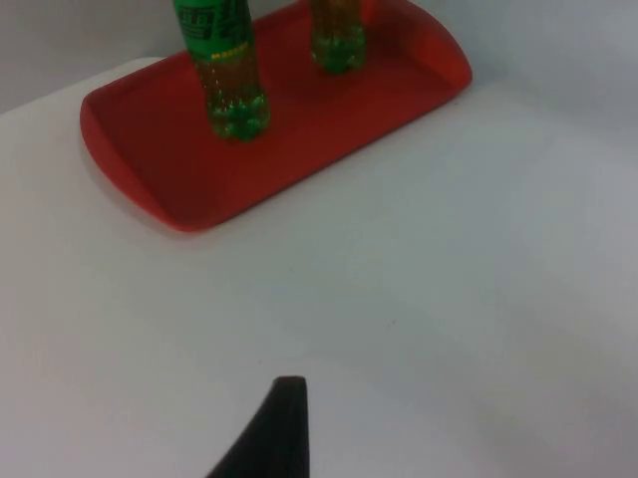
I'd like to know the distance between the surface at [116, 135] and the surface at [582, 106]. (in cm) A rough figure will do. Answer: 46 centimeters
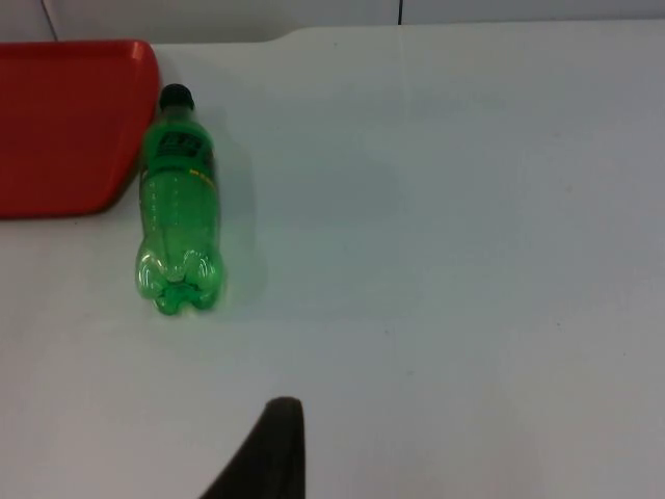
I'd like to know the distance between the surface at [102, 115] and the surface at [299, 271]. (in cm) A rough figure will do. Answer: 28 centimeters
